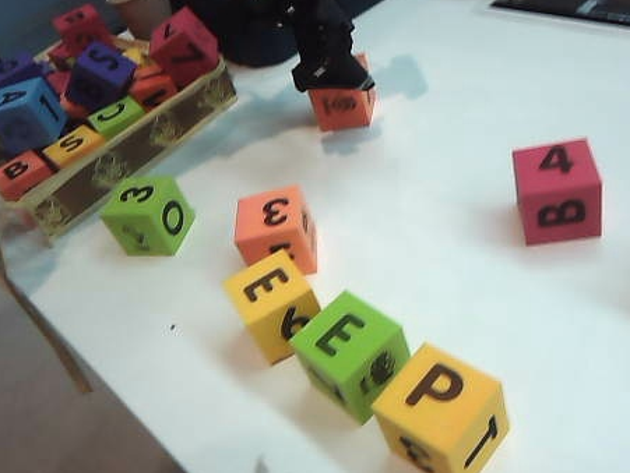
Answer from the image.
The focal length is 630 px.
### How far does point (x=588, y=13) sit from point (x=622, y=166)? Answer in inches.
9.9 inches

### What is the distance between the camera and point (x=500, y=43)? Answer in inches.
26.0 inches

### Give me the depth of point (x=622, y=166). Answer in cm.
48.2 centimetres

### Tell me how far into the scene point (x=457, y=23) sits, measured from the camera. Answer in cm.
71.9 centimetres

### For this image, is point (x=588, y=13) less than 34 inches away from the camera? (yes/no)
yes

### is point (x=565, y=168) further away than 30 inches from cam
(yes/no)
no

